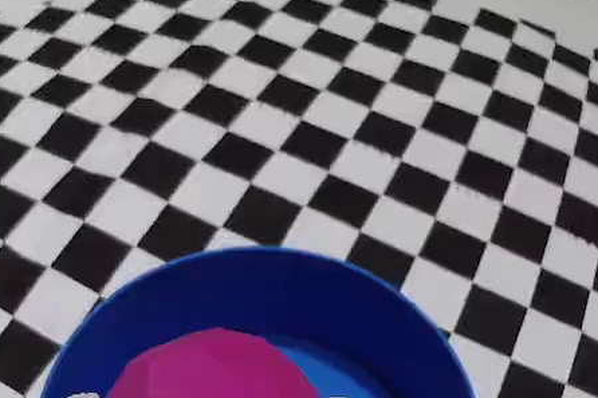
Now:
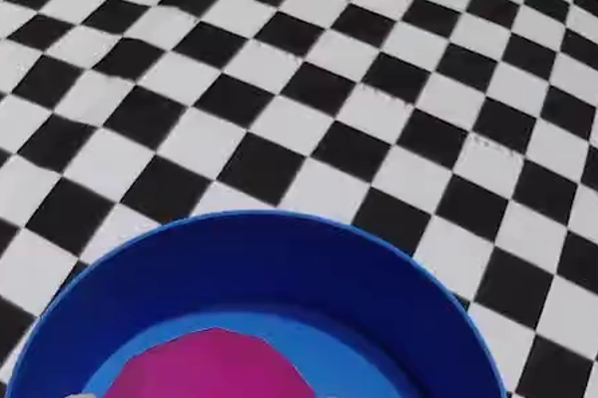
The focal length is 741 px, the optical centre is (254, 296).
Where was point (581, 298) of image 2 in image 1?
[553, 328]
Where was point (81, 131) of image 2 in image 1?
[100, 182]
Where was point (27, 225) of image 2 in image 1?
[53, 265]
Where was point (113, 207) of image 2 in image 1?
[130, 250]
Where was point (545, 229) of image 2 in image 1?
[519, 268]
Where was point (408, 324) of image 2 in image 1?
[392, 349]
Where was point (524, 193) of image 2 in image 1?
[501, 236]
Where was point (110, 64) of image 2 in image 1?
[126, 122]
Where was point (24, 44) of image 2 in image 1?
[47, 102]
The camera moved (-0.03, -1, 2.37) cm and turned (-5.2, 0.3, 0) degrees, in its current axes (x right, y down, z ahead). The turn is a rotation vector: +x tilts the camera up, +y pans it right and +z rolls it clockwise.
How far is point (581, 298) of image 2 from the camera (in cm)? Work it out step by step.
Same point in image 1: (553, 328)
Lens distortion: too large to triangulate
Estimated depth ~ 19.4 cm
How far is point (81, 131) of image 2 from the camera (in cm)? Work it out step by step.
Same point in image 1: (100, 182)
Lens distortion: too large to triangulate
Estimated depth ~ 21.6 cm
